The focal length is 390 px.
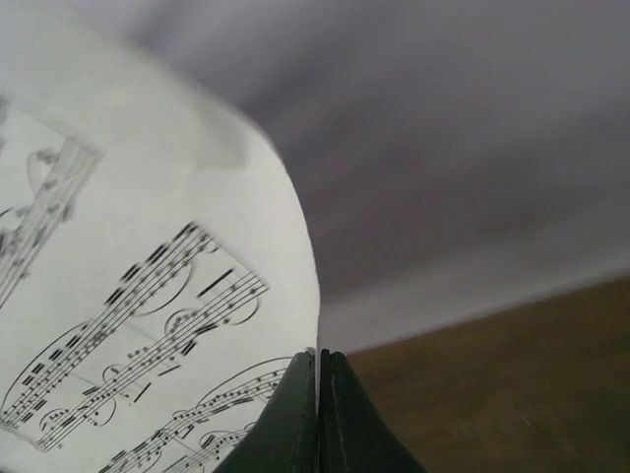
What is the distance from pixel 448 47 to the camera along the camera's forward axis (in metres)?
0.365

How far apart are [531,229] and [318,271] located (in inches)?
11.68

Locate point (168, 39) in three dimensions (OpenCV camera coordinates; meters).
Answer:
(-0.158, -0.214, 0.416)

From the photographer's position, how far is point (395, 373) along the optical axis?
0.606 metres

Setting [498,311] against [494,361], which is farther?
[498,311]

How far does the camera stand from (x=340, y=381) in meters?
0.076

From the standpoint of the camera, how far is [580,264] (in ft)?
1.603

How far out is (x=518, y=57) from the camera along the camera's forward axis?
358 millimetres

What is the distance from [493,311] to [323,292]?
25.9 centimetres

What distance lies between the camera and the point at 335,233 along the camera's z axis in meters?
0.542

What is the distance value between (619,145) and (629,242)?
0.138m

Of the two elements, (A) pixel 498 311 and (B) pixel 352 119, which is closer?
(B) pixel 352 119

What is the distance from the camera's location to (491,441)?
44.5cm

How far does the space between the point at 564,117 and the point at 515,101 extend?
53mm

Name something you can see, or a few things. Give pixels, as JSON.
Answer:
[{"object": "sheet", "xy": [148, 297]}]

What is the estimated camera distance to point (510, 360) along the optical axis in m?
0.497

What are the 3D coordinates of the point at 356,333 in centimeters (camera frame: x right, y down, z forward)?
(7.7, 17.1, 67.7)

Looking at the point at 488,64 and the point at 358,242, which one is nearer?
the point at 488,64
